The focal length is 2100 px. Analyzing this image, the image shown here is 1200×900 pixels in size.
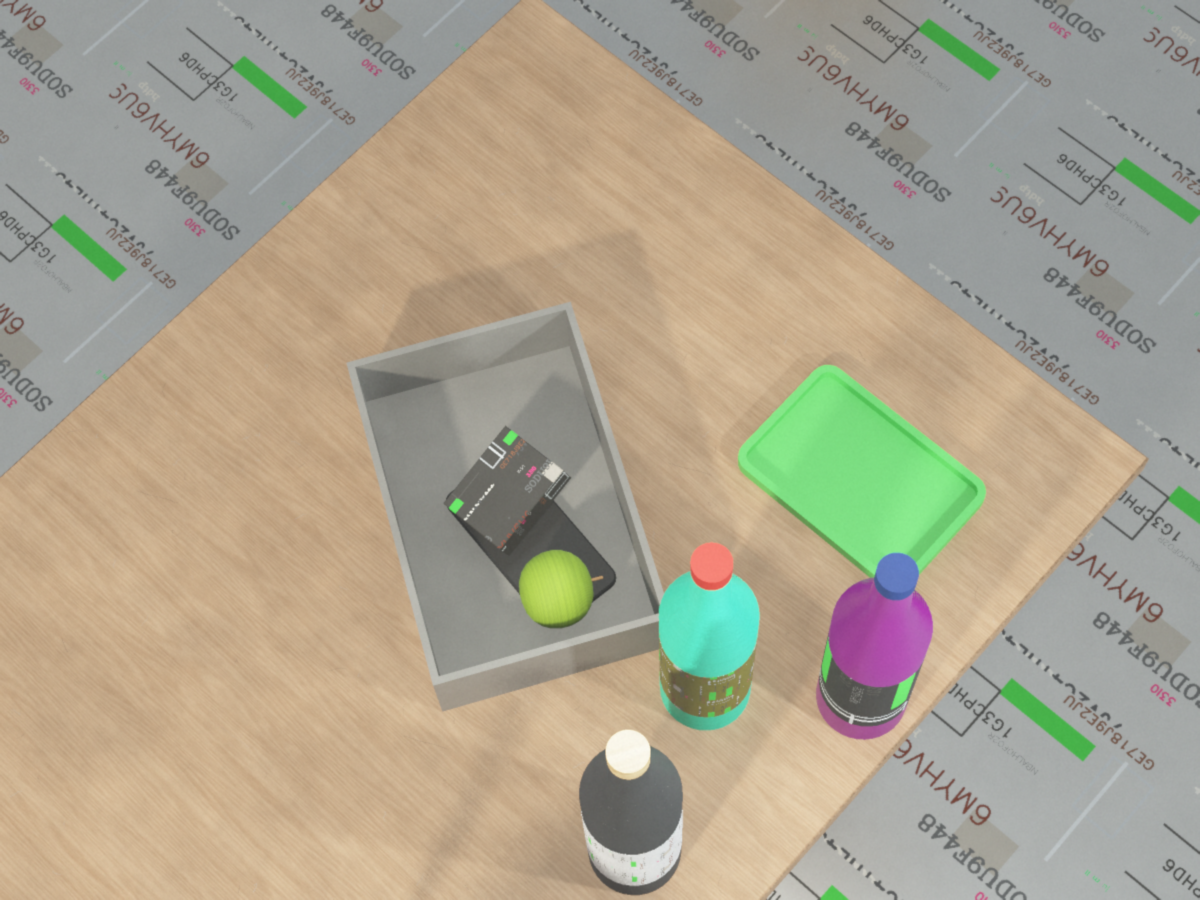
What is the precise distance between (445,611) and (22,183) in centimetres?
149.9

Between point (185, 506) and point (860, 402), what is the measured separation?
598 millimetres

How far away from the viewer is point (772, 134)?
9.852 feet

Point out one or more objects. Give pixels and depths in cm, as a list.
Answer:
- bottle [632,815]: 149.5 cm

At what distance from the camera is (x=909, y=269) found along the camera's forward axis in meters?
2.911

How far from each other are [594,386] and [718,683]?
0.991ft

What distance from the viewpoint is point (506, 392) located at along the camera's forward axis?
1.865 meters

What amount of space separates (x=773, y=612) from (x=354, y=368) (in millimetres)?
413

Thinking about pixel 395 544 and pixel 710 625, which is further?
pixel 395 544

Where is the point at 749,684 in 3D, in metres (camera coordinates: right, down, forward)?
(0.121, 0.189, 1.696)

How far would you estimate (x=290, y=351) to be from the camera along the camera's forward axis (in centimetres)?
189.1

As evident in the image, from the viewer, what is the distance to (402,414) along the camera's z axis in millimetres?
1860

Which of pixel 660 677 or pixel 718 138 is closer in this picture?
pixel 660 677

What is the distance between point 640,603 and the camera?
1.784 metres

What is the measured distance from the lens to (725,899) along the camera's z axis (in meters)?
1.686

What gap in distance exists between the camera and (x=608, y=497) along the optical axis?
1.823 meters

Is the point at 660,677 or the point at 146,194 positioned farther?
the point at 146,194

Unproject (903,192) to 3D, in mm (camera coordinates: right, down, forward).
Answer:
(427, -363, 2959)
